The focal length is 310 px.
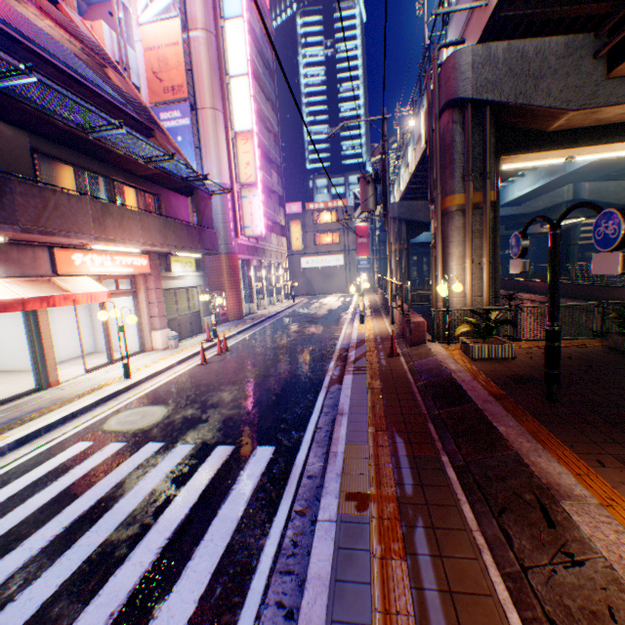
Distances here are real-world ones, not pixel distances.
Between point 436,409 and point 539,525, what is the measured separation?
9.54 ft

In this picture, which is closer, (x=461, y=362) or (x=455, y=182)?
(x=461, y=362)

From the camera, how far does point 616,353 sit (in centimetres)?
828

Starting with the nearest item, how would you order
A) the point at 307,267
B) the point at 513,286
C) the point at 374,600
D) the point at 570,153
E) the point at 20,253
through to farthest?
the point at 374,600, the point at 20,253, the point at 570,153, the point at 513,286, the point at 307,267

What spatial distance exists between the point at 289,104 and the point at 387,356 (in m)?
76.3

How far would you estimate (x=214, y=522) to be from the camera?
394 centimetres

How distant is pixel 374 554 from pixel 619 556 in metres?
2.08

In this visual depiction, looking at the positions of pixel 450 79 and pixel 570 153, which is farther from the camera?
pixel 570 153

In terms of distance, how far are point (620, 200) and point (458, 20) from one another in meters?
28.3

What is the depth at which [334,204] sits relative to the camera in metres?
43.4

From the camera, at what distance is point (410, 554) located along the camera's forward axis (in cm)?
309

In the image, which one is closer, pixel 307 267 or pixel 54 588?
pixel 54 588

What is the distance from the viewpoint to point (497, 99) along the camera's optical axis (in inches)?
372

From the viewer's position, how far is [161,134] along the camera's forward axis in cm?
1582

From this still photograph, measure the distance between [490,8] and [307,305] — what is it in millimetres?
24224

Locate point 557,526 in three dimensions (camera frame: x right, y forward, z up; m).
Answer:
(2.40, 3.07, -2.10)

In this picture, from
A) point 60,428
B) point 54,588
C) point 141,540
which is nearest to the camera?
point 54,588

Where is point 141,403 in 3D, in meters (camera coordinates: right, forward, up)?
(-4.43, 8.08, -2.36)

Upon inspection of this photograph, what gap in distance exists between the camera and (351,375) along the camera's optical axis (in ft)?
27.9

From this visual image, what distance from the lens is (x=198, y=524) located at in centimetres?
392

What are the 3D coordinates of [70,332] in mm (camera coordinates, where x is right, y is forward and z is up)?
(-9988, 12914, -827)

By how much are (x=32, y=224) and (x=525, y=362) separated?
12.6 metres

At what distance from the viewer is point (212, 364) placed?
11359 millimetres
